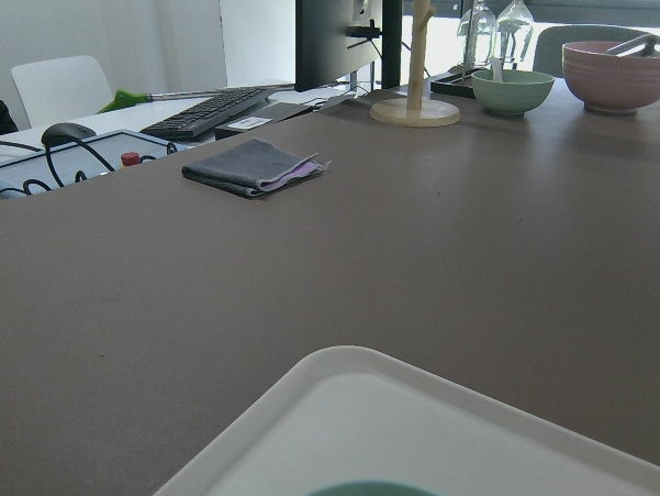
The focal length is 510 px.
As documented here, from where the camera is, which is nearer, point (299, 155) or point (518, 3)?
point (299, 155)

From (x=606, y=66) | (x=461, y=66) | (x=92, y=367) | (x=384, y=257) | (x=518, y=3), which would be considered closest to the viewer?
(x=92, y=367)

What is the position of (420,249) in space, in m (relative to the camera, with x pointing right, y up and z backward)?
(0.078, -0.001, -0.441)

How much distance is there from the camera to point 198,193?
0.558 meters

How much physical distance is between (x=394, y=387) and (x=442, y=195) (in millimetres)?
304

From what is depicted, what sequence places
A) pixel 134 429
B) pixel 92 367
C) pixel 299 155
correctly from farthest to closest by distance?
pixel 299 155
pixel 92 367
pixel 134 429

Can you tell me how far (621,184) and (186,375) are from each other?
516 mm

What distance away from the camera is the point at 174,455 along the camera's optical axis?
0.828ft

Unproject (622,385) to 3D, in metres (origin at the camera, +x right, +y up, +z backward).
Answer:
(0.170, -0.080, -0.293)

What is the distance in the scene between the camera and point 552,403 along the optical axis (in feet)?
0.925

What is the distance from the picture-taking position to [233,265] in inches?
16.47

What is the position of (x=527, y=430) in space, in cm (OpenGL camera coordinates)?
(10.1, -9.3, -25.8)

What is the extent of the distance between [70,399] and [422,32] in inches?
27.30

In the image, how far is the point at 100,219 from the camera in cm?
49.9

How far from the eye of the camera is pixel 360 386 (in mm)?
290

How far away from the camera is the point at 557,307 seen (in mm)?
363

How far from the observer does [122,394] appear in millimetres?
290

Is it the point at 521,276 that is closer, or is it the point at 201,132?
the point at 521,276

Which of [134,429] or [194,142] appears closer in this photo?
[134,429]

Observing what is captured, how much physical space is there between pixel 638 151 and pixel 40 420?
73.1cm

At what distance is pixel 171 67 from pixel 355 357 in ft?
7.965

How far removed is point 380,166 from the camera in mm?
632

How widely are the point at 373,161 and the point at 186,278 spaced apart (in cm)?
32.8
